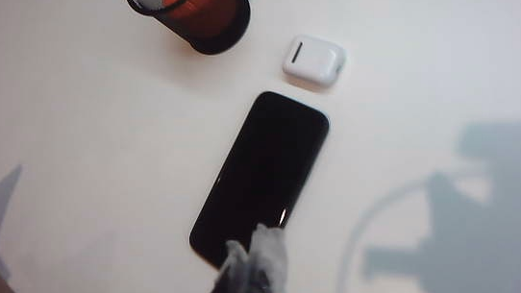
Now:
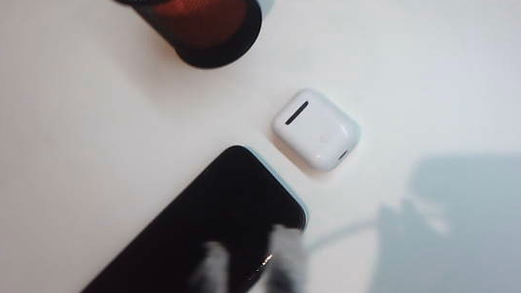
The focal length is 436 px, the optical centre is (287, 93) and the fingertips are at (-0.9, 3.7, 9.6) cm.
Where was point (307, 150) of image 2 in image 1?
[312, 73]
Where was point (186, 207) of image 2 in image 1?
[246, 145]
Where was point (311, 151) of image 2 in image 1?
[316, 73]
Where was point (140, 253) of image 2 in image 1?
[228, 184]
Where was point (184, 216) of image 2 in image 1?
[247, 151]
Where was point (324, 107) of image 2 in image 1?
[315, 42]
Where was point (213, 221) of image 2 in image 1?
[269, 146]
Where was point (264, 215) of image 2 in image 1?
[302, 130]
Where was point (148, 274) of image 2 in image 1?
[239, 195]
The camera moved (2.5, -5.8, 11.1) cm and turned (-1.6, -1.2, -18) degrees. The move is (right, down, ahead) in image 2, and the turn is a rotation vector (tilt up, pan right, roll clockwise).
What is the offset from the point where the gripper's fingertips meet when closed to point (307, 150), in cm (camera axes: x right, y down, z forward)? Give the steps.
Match in image 1: (312, 73)
Lens distortion: small
Corrected for the turn = (312, 73) rotated by (1.6, 1.2, 18) degrees = (328, 71)
Parallax in y = 71 − 150 = -79 px
Pixels from centre = 71 − 93 = -22 px
Depth = (focal length × move down − pixels from centre × move ahead) ÷ parallax = (436 × (-5.8) − (-22) × 11.1) ÷ (-79) = (-2528.8 − (-244.2)) ÷ (-79) = -2284.6 ÷ (-79) = 28.9 cm
Right of the camera = (x − centre x) × depth ÷ focal length = (307 − 287) × 28.9 ÷ 436 = 1.3 cm
Down from the camera = (y − centre y) × depth ÷ focal length = (150 − 93) × 28.9 ÷ 436 = 3.8 cm
Offset = (right, down, depth) − fingertips = (1.3, 3.8, 28.9) − (-0.9, 3.7, 9.6) = (2.2, 0.1, 19.3) cm
Between the fingers? no
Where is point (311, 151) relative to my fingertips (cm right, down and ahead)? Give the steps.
Match in image 1: (316, 73)
Lens distortion: small
Corrected for the turn = (316, 73) rotated by (1.6, 1.2, 18) degrees = (332, 72)
Parallax in y = 72 − 151 = -79 px
Pixels from centre = 72 − 93 = -21 px
Depth = (focal length × move down − pixels from centre × move ahead) ÷ parallax = (436 × (-5.8) − (-21) × 11.1) ÷ (-79) = (-2528.8 − (-233.1)) ÷ (-79) = -2295.7 ÷ (-79) = 29.1 cm
Right of the camera = (x − centre x) × depth ÷ focal length = (311 − 287) × 29.1 ÷ 436 = 1.6 cm
Down from the camera = (y − centre y) × depth ÷ focal length = (151 − 93) × 29.1 ÷ 436 = 3.9 cm
Offset = (right, down, depth) − fingertips = (1.6, 3.9, 29.1) − (-0.9, 3.7, 9.6) = (2.5, 0.2, 19.5) cm
Between the fingers? no
